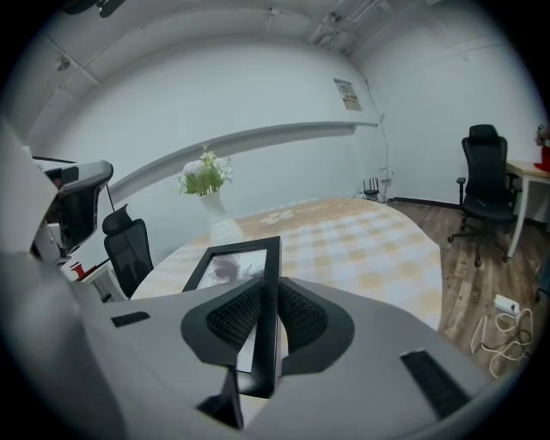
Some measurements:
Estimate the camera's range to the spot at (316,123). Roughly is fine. ~135 centimetres
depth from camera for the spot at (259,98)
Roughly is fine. ~107 centimetres
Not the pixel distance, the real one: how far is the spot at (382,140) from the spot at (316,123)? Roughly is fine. ~147 centimetres
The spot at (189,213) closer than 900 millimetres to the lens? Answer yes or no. No
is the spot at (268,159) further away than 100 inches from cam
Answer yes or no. No
